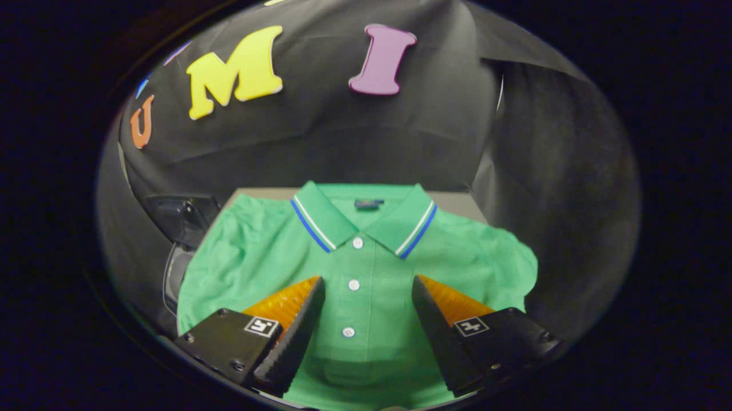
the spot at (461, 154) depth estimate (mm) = 493
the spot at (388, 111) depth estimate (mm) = 451
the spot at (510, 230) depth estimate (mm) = 415
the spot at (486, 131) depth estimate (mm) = 411
